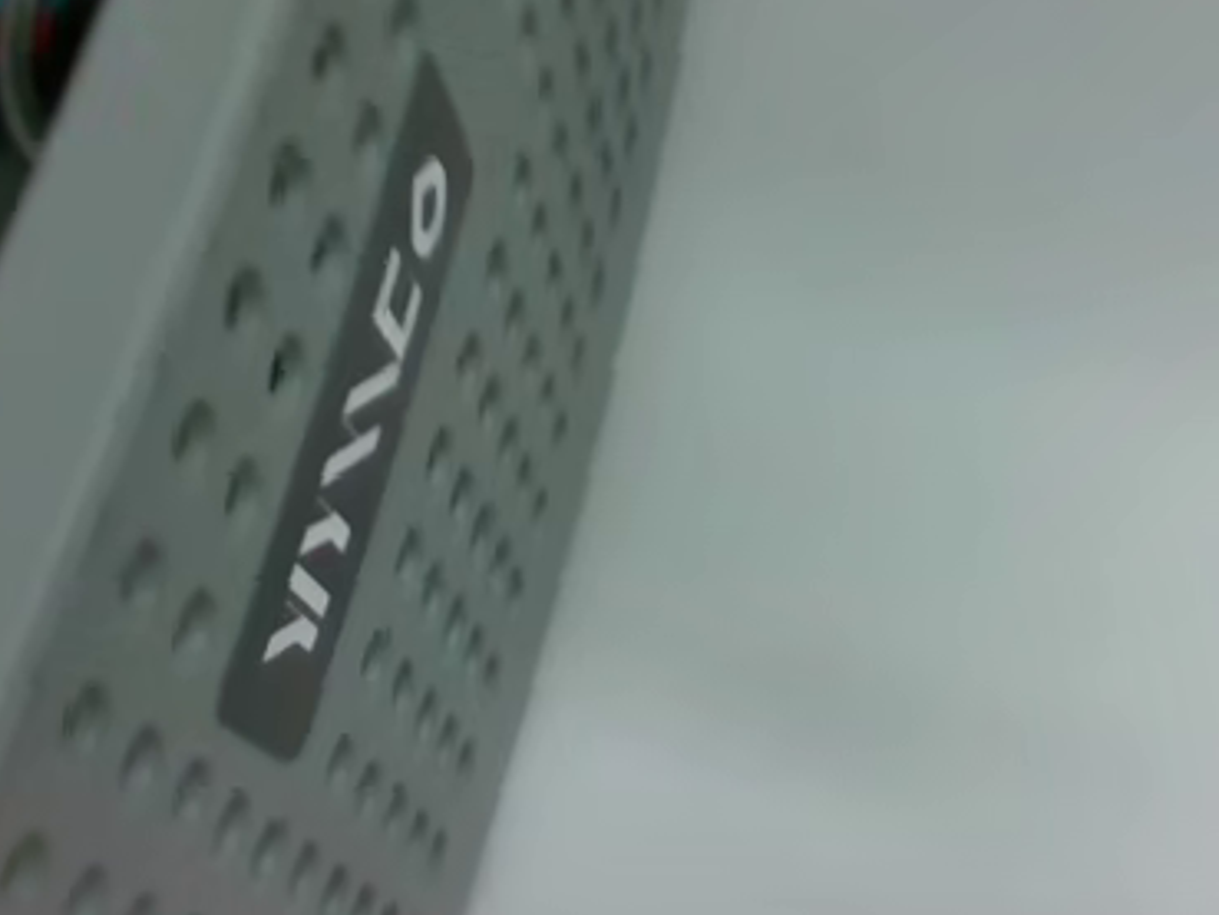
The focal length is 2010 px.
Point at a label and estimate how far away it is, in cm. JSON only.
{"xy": [404, 265], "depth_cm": 17.0}
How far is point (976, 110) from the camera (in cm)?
28.1
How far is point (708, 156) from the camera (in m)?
0.284
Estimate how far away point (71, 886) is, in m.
0.131
